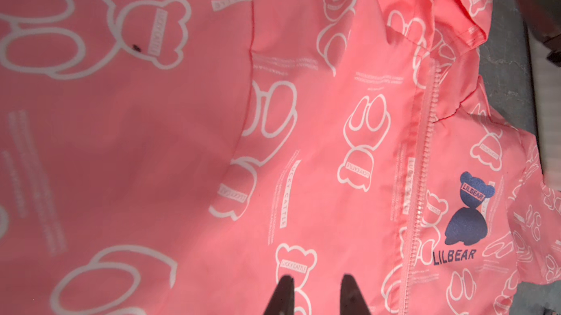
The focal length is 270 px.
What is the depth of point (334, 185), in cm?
17.8
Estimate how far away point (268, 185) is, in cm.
14.7
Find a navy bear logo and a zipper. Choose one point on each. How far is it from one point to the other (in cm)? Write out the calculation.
Navy bear logo: at (466, 228), depth ≈ 25.9 cm
Zipper: at (431, 96), depth ≈ 21.0 cm
Difference in the image plane ≈ 12.3 cm
Depth difference = 25.9 − 21.0 = 4.9 cm
Distance = √(difference in the image plane² + depth difference²) = √(12.3² + 4.9²) = 13.2 cm
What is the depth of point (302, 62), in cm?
14.1
